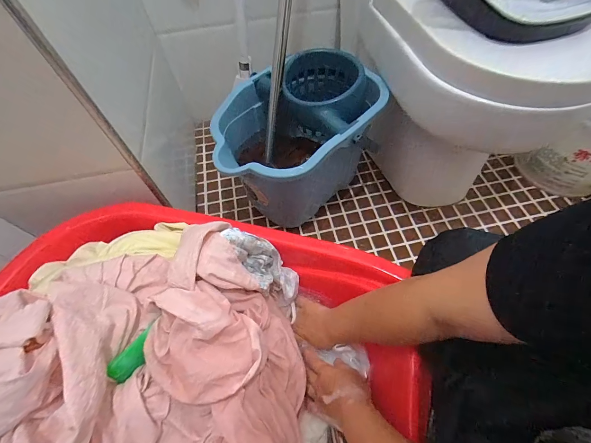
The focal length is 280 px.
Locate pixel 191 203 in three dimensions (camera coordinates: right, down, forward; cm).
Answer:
(-30.3, -5.3, 80.8)

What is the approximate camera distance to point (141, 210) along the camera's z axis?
1.746 feet

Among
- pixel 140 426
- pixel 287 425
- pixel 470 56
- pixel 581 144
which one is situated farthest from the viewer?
pixel 581 144

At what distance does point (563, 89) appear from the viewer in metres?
0.392

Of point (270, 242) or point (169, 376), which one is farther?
point (270, 242)

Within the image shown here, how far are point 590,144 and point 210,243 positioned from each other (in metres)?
0.855

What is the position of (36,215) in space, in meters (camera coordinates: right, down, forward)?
(-0.533, -0.012, 0.574)

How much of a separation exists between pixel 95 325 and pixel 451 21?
70.5 cm

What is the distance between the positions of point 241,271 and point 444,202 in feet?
2.368

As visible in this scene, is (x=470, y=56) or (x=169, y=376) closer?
(x=169, y=376)

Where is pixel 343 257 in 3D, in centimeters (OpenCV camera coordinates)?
(8.2, 6.2, 48.1)

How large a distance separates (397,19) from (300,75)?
242 millimetres

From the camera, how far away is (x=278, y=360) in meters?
0.442

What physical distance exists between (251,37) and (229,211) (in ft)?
1.695

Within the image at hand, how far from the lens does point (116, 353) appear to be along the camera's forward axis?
36.9cm

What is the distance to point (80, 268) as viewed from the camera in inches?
16.24

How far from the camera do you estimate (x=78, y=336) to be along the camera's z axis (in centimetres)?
33.0

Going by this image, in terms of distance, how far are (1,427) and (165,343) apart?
0.527 feet

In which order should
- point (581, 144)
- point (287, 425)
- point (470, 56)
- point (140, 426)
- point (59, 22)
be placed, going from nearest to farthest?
point (140, 426)
point (287, 425)
point (470, 56)
point (581, 144)
point (59, 22)

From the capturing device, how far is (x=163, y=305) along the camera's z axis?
374 mm

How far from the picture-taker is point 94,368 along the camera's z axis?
31.4cm

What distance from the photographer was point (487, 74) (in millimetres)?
407

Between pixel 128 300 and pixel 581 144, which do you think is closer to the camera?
pixel 128 300
